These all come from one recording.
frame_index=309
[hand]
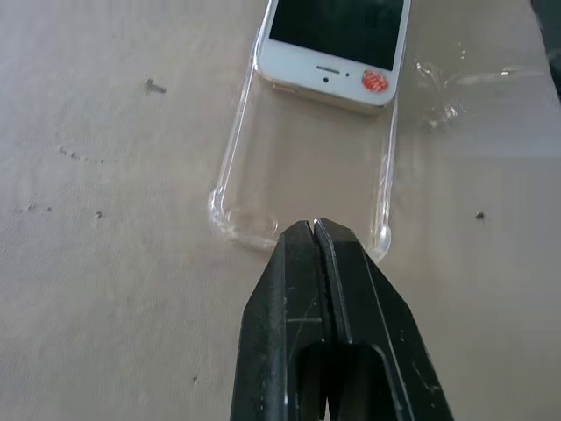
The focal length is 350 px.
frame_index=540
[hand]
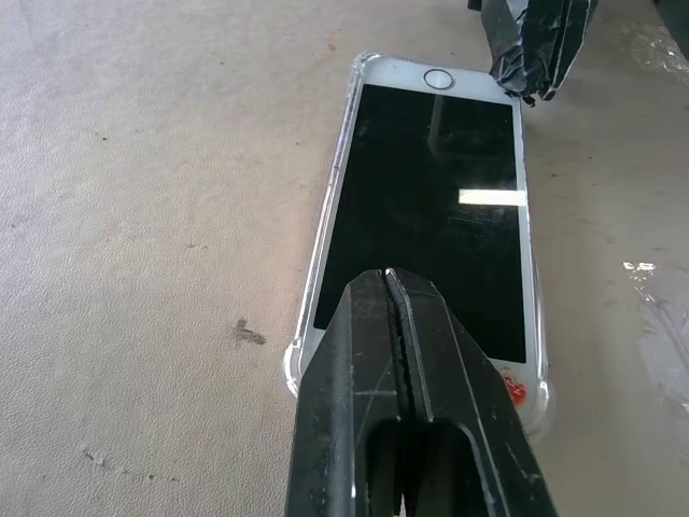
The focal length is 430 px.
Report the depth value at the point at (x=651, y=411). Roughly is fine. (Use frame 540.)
~11 centimetres.
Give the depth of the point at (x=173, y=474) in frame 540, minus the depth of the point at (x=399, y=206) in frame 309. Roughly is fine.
-5 centimetres.
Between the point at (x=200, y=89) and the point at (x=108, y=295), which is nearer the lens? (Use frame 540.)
The point at (x=108, y=295).
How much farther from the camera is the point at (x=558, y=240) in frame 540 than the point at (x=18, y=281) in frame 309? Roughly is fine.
2 centimetres.
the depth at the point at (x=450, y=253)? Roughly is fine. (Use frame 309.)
~13 centimetres.
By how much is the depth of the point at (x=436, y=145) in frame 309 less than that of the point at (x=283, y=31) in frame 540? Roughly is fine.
2 centimetres.
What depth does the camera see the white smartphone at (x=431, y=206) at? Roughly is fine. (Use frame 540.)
~13 centimetres.
